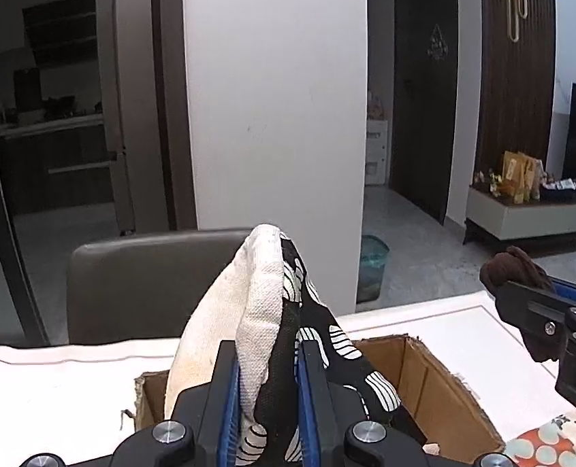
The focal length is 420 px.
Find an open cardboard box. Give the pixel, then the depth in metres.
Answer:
(436, 383), 0.308 metres

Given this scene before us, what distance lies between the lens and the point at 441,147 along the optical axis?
2.833m

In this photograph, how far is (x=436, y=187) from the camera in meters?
2.964

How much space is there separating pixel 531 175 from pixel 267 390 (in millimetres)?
2539

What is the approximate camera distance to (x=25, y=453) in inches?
14.11

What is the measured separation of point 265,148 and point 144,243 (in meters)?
0.779

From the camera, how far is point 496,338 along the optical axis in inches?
22.23

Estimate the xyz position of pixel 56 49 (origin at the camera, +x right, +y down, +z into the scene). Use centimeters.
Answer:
(-184.4, -151.6, 277.7)

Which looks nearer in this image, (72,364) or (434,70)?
(72,364)

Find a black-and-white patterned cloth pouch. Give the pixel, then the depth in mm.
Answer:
(265, 321), 112 mm

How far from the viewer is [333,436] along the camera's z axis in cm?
7.6

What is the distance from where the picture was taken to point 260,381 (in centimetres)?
10.8

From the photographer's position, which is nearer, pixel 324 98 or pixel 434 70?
pixel 324 98

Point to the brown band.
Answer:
(510,268)

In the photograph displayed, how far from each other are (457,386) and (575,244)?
287.4 centimetres

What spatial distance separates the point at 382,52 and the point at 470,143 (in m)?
1.455

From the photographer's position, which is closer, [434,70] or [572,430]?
[572,430]

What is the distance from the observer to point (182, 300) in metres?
0.636

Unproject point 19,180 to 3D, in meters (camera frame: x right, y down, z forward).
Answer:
(-2.176, -0.452, 2.888)

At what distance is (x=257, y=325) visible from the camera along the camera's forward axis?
112 mm
